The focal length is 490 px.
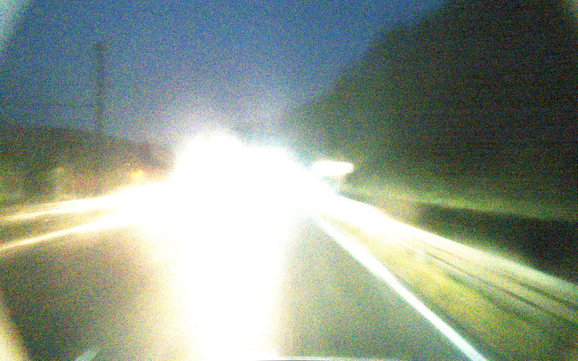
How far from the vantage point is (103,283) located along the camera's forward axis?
6.96m

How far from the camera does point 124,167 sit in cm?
7192

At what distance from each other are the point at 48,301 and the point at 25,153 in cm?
8459

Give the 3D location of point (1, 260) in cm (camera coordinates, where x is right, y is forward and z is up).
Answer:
(-528, 879, -143)

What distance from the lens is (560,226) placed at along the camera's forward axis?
8738mm

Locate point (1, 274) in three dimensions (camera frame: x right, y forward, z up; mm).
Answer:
(-4596, 7658, -1457)

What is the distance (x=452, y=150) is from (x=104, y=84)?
805 inches

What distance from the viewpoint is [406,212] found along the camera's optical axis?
54.9 feet

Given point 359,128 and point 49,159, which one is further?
point 49,159

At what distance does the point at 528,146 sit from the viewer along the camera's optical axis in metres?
10.9

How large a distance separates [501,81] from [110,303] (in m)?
15.9

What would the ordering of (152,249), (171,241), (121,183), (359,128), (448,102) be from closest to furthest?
1. (152,249)
2. (171,241)
3. (448,102)
4. (359,128)
5. (121,183)

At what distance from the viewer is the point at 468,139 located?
17.4m

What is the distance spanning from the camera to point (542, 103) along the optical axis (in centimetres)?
1287

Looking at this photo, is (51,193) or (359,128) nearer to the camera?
(359,128)

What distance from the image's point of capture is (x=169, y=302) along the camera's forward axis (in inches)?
240

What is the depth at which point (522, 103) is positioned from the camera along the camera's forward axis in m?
14.0

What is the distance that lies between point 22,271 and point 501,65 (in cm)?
1641

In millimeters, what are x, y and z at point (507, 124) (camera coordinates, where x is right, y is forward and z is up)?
(6747, 15373, 1605)

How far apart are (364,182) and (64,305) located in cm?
2503

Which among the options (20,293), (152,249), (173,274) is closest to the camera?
(20,293)

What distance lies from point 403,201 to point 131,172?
2391 inches

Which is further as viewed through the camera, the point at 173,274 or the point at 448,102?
the point at 448,102
